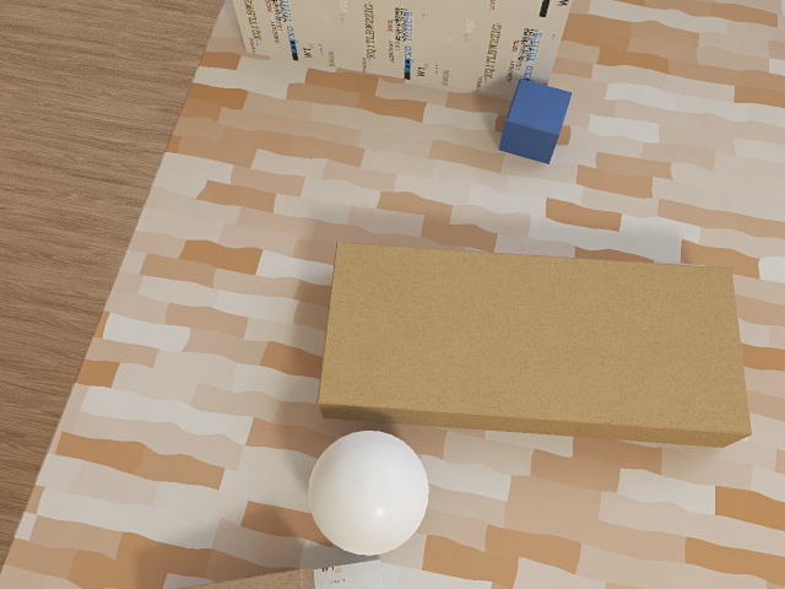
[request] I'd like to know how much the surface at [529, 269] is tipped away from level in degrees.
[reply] 0°
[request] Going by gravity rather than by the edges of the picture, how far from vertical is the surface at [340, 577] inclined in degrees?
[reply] 90°
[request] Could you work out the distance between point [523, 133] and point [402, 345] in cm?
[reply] 15.4 cm
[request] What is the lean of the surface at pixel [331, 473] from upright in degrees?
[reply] 53°
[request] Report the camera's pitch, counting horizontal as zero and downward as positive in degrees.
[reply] 67°
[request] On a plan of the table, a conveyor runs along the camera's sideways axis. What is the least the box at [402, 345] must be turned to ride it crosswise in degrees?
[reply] 85°
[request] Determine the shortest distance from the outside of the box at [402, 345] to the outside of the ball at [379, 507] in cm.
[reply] 1.1 cm
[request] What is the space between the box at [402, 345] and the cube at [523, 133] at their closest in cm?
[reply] 7.9 cm
